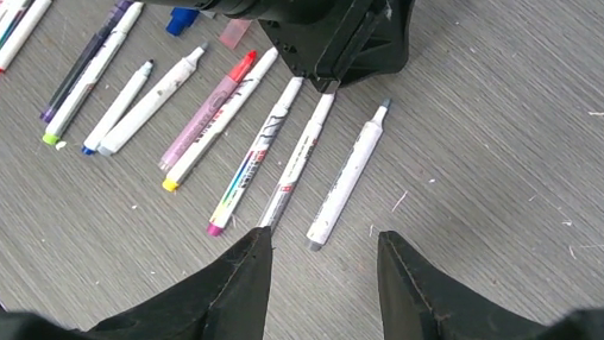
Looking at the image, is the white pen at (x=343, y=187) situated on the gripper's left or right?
right

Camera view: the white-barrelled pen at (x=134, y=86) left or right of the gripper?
left

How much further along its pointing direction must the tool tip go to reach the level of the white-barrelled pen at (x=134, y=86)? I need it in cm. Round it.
about 19 cm

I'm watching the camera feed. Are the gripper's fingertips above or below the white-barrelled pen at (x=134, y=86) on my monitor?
below

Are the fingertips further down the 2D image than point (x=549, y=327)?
no

